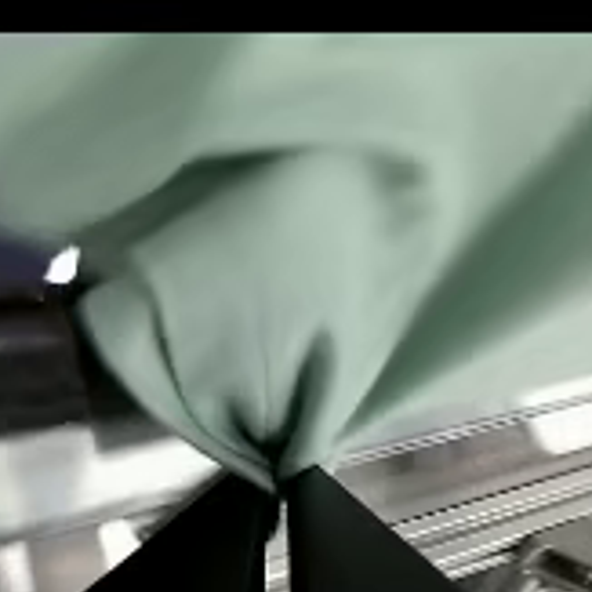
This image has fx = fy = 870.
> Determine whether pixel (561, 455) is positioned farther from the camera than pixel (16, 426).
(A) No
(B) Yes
(B) Yes
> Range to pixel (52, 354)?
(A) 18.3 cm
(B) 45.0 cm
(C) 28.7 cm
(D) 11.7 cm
(A) 18.3 cm
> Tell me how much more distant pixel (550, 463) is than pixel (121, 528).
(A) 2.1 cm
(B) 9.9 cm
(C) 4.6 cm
(B) 9.9 cm
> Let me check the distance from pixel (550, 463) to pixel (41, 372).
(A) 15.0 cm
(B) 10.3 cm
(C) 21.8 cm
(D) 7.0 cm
(C) 21.8 cm
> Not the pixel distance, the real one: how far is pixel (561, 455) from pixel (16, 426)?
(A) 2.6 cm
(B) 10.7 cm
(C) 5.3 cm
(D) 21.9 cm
(D) 21.9 cm
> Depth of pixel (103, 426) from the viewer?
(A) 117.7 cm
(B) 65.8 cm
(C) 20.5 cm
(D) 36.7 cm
(C) 20.5 cm
